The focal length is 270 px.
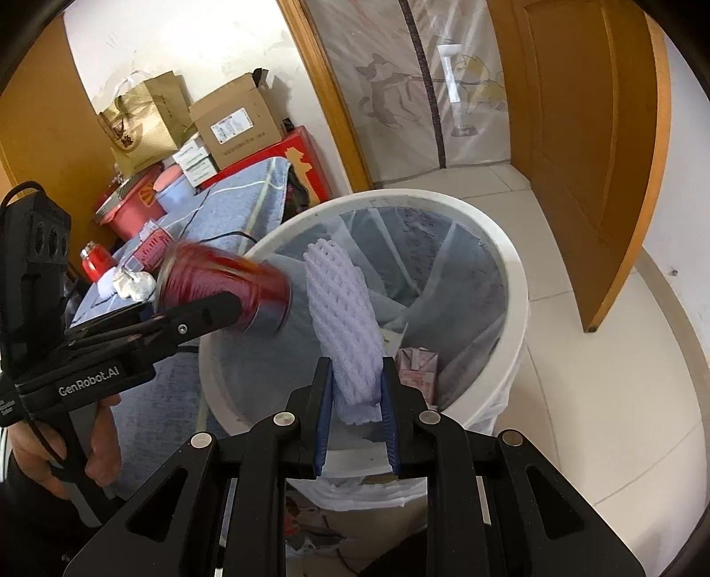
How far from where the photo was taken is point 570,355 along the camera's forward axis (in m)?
0.537

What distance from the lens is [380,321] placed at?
336mm

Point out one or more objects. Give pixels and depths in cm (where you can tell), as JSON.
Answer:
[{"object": "pale lilac foam fruit net", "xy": [341, 319]}, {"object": "white trash bin", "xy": [510, 284], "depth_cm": 14.1}, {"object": "small pink carton", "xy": [417, 368], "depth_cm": 24.7}, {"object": "red can", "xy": [227, 285]}]

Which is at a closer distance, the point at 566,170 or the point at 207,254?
the point at 207,254

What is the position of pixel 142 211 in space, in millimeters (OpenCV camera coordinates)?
(-802, -332, 771)

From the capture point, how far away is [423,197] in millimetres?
228

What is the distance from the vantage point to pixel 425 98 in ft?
3.169

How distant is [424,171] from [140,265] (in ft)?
4.376

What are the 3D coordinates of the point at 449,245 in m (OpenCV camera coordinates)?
(0.085, -0.047, 0.228)

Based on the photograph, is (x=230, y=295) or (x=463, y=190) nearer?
(x=230, y=295)

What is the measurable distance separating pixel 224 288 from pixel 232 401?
73mm

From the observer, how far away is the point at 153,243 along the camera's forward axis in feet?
1.003

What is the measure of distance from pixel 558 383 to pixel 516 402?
129 millimetres

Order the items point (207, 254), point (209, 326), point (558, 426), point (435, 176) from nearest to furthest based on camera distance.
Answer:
point (209, 326) < point (207, 254) < point (558, 426) < point (435, 176)

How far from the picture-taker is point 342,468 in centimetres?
10.7

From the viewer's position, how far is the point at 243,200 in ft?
1.239

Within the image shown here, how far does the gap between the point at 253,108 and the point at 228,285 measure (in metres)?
0.788

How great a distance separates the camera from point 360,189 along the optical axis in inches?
41.51
